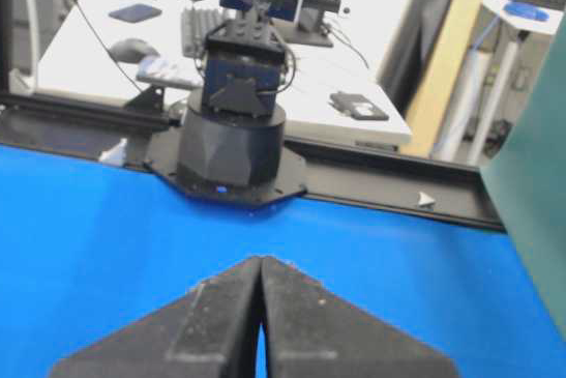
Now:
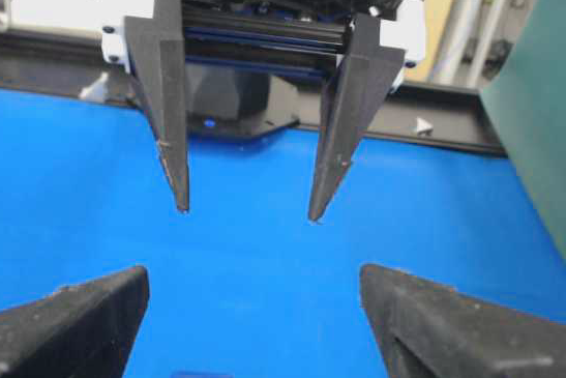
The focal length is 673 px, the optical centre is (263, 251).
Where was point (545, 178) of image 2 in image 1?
[542, 254]
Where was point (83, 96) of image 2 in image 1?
[102, 159]
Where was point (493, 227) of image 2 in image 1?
[491, 299]
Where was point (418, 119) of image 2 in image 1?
[421, 193]
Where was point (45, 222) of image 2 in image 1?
[61, 276]
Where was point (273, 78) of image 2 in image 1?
[283, 149]
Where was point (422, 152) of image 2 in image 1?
[424, 225]
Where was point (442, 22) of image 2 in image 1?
[444, 101]
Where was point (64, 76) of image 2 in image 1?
[85, 139]
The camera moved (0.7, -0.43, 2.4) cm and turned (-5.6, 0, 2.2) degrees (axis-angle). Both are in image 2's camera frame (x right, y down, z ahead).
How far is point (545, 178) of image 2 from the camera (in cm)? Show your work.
In image 1: (542, 254)
Lens distortion: small
Without the rotation = (542, 254) rotated by (5.6, 0, -2.2) degrees = (542, 177)
Disparity in x = 542 - 545 = -3 px, too small to triangulate
Depth ≈ 73.7 cm
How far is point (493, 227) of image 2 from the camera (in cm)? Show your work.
In image 1: (491, 299)
Lens distortion: small
Without the rotation = (491, 299) rotated by (5.6, 0, -2.2) degrees = (491, 224)
Disparity in y = 224 - 227 = -3 px, too small to triangulate
Depth ≈ 70.0 cm
